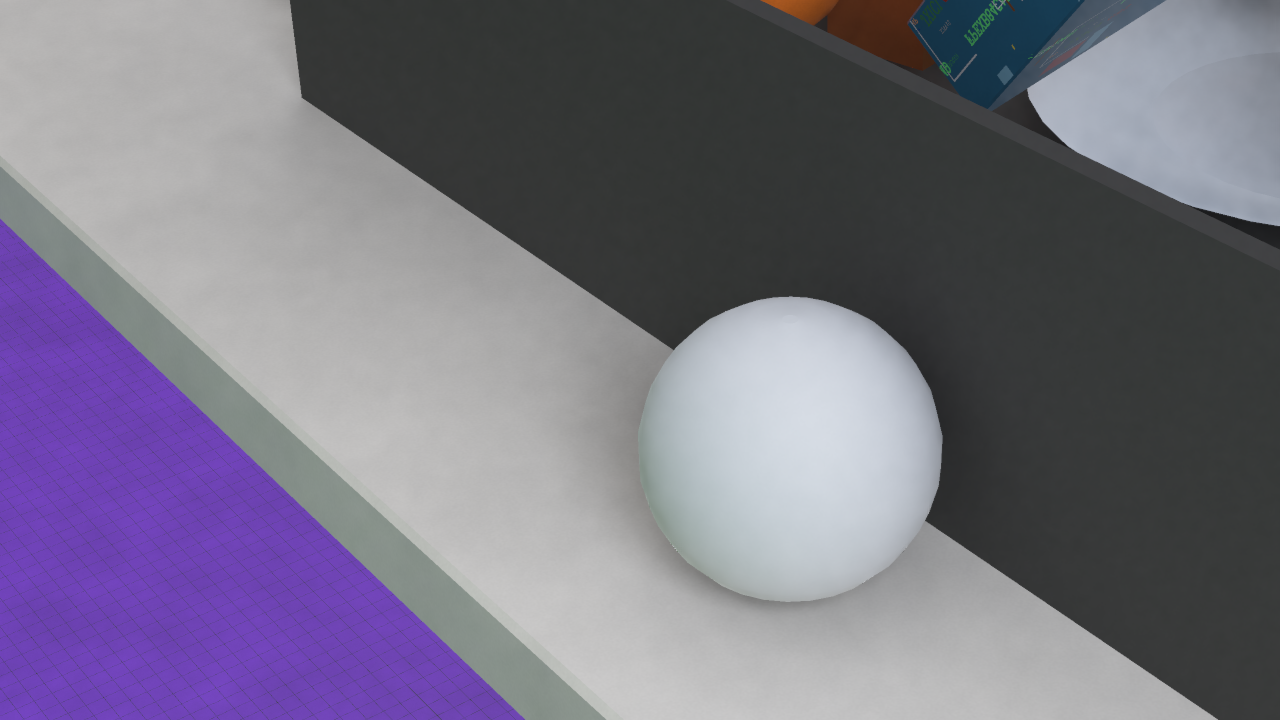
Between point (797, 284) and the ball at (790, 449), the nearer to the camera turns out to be the ball at (790, 449).
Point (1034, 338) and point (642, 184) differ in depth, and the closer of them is point (1034, 338).
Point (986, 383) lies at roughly 54.4 cm from the camera.
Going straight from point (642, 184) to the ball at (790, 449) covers 15.2 cm.
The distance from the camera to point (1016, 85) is 64.1 cm.
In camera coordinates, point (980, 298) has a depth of 53.5 cm.
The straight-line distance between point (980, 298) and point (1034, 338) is 1.8 cm.
